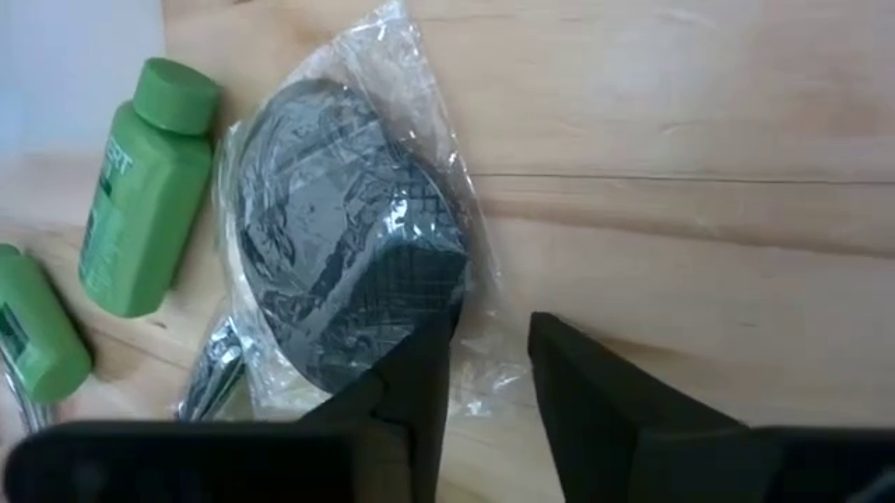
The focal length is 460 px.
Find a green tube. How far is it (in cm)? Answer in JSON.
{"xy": [42, 344], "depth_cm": 22.1}
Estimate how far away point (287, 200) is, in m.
0.122
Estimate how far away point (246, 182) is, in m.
0.130
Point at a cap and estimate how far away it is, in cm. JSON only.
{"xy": [178, 95], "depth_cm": 14.4}
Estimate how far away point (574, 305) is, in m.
0.102
